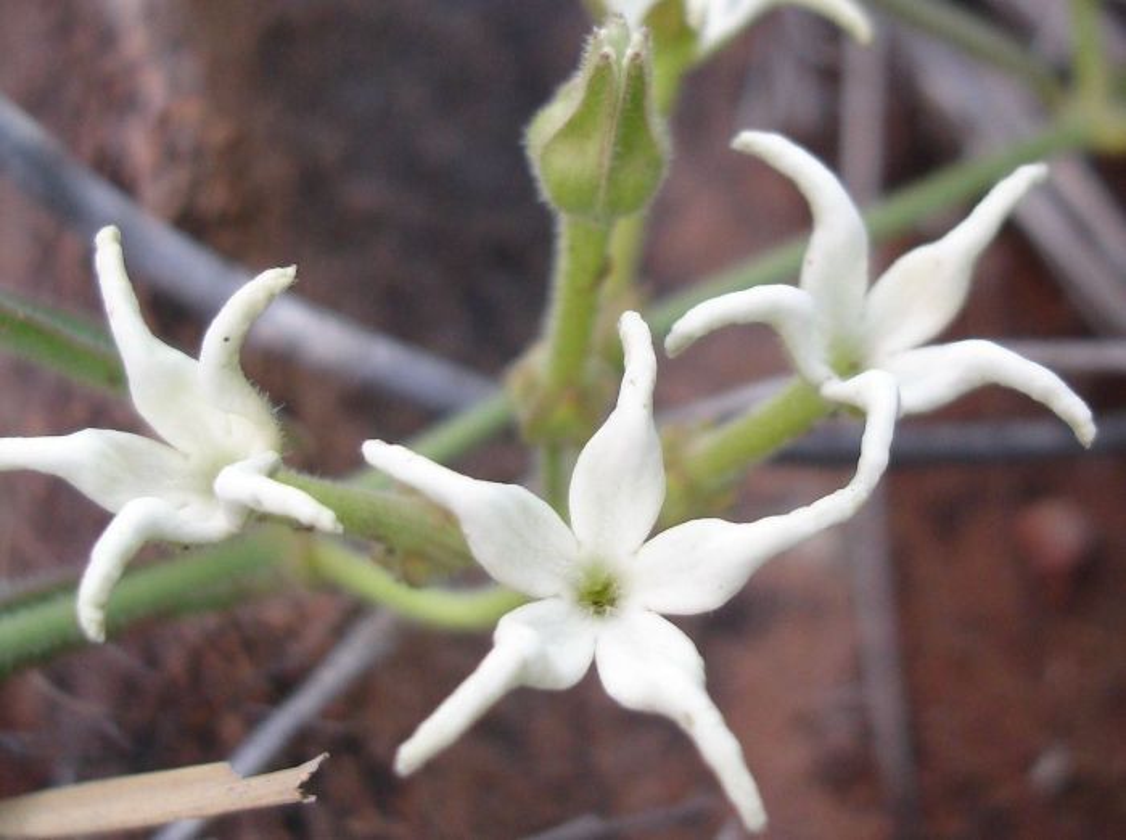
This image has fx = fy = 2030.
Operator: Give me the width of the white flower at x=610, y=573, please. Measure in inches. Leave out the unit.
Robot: 0.9
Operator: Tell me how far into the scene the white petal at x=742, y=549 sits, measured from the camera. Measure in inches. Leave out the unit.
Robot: 3.2
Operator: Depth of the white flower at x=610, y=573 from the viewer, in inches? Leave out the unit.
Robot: 3.3
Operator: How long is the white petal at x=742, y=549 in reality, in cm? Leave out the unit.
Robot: 1.3
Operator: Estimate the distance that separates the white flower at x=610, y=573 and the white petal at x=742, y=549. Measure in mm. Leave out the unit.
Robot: 7
